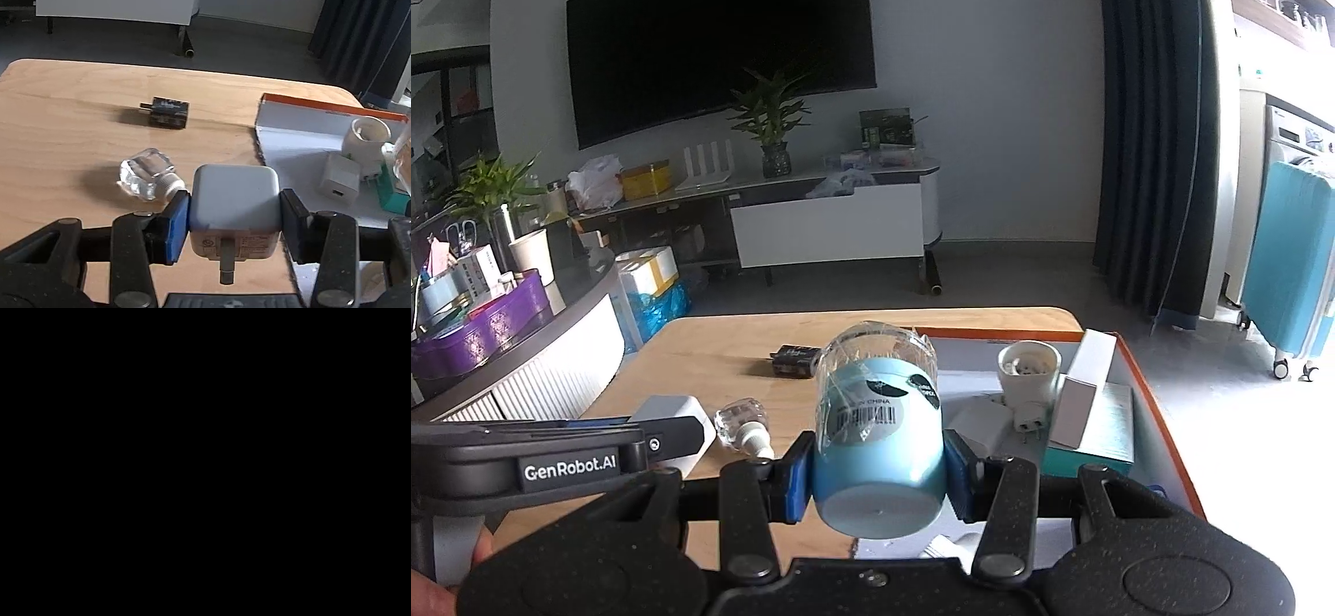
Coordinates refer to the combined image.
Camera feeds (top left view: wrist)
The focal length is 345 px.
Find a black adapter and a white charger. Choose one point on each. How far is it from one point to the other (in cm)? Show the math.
Black adapter: at (166, 112), depth ≈ 38.6 cm
White charger: at (235, 197), depth ≈ 14.2 cm
Offset across the image ≈ 8.9 cm
Depth offset = 38.6 − 14.2 = 24.4 cm
Total distance = √(offset across the image² + depth offset²) = √(8.9² + 24.4²) = 26.0 cm
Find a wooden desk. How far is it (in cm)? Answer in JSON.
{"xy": [54, 137], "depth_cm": 33.3}
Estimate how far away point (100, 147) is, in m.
0.34
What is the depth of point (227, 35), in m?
1.68
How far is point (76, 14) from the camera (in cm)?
109.0
